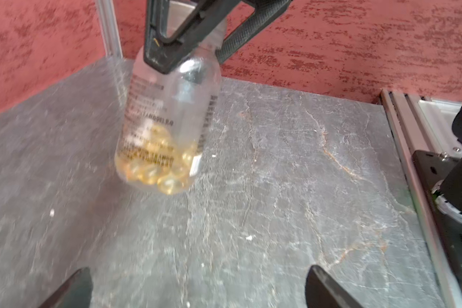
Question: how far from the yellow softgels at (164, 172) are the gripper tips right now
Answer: About 56 mm.

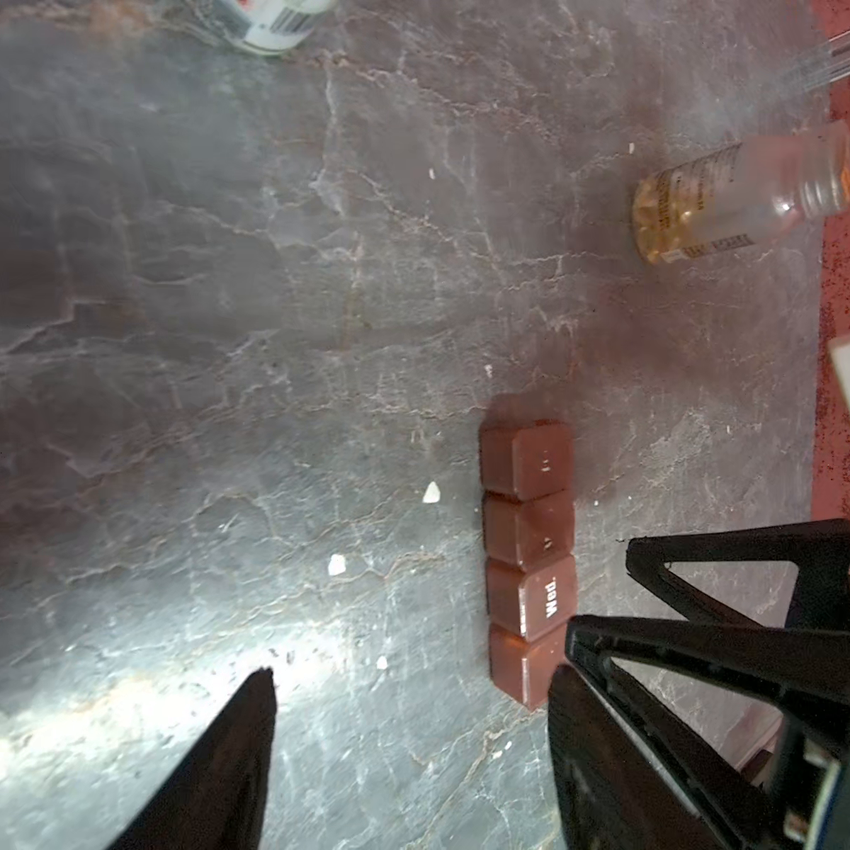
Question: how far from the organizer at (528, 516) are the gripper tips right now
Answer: About 119 mm.

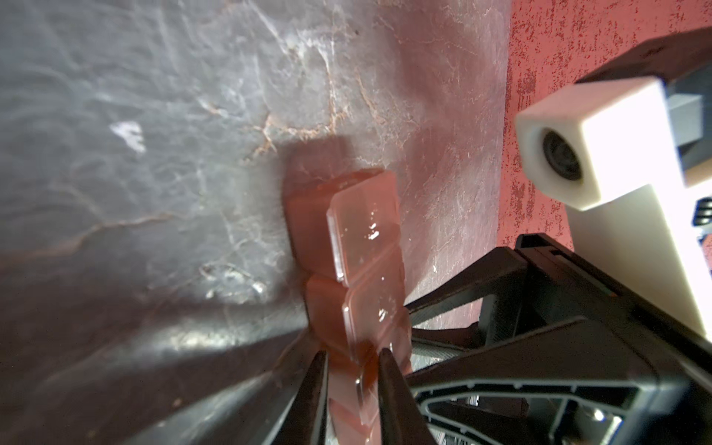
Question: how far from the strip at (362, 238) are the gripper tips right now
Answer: About 46 mm.

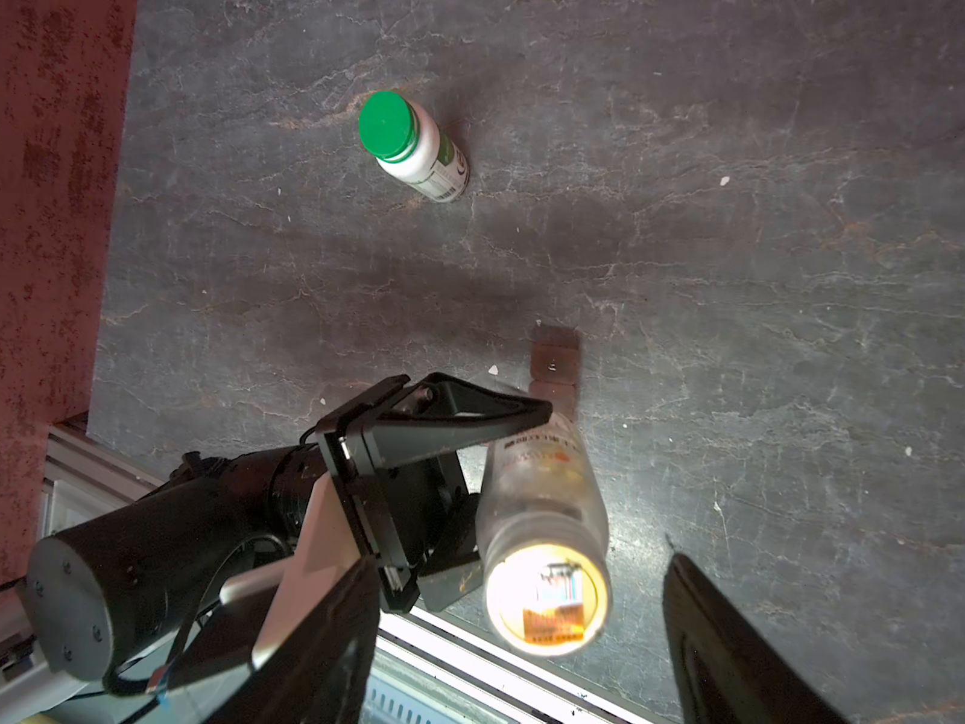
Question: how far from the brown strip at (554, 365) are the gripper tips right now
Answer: About 253 mm.

